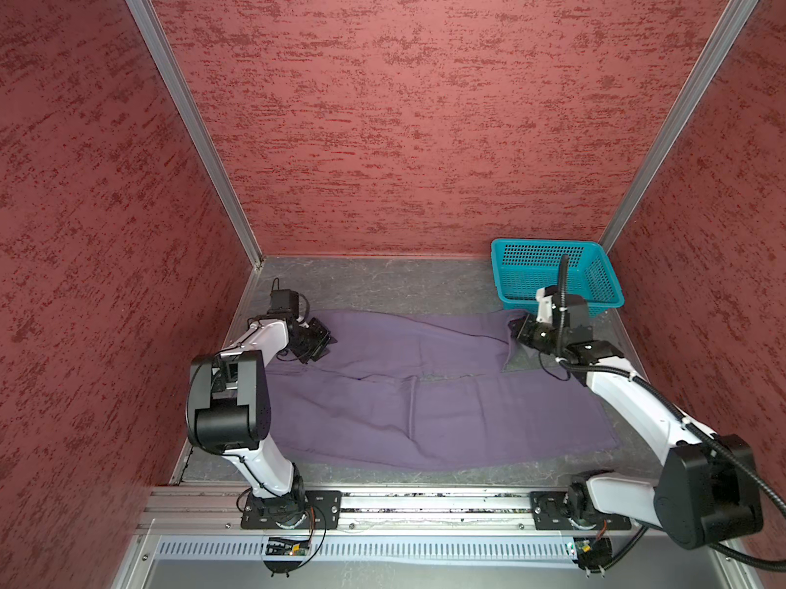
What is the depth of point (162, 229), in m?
0.804
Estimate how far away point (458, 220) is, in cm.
114.8
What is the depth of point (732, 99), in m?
0.758
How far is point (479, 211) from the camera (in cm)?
112.4
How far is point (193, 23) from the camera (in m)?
0.750
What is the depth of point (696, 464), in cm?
41.2
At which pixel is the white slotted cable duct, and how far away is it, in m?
(165, 548), 0.715 m
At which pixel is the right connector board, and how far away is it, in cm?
(594, 554), 74.5 cm
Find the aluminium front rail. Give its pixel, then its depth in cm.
(168, 510), 76.4 cm
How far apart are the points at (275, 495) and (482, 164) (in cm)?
91.1
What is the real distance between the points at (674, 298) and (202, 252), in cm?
124.9
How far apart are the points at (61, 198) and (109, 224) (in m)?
0.094
